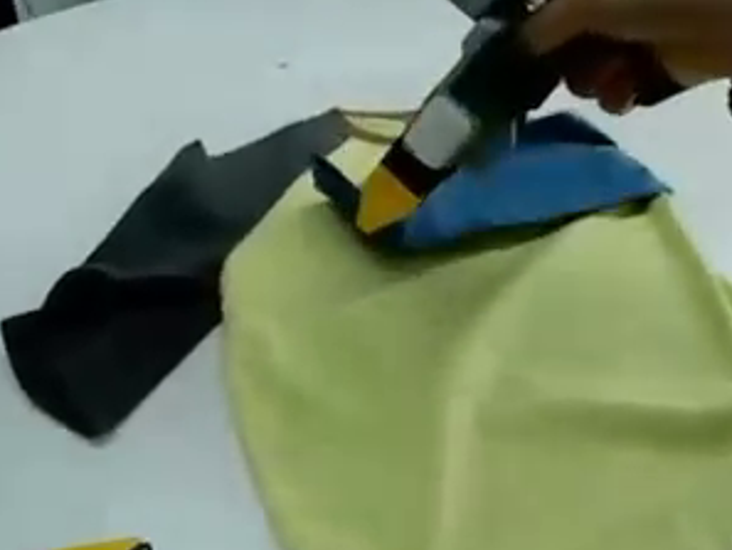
I'd like the distance from the camera to the dark grey sleeve at [139, 275]. (Unit: centimeters) Reply in plain English. 25.8 cm or so.
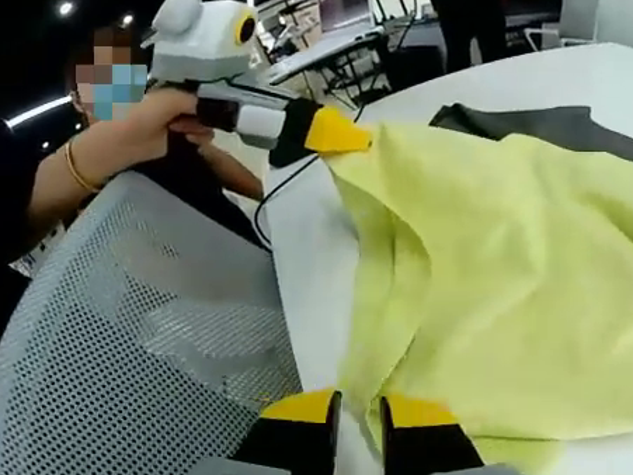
I'd like the distance from the camera to the spot at pixel [374, 42]. (Unit: centimeters) Reply in plain English. 51.5 cm or so.
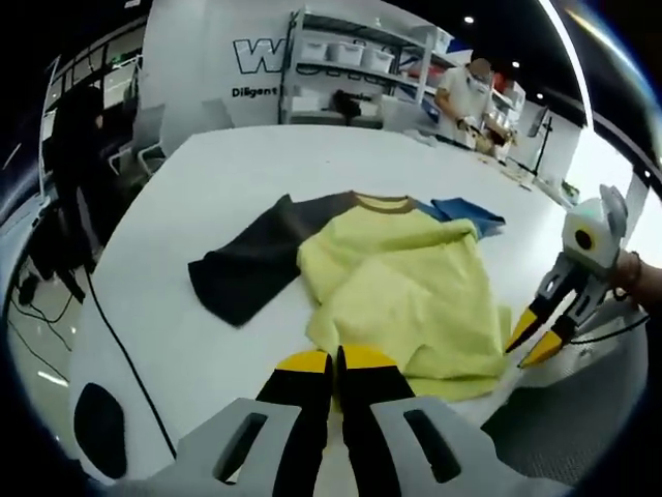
I'd like the distance from the camera to the whole garment at [398, 285]. (Unit: centimeters) Reply in plain English. 22.6 cm or so.
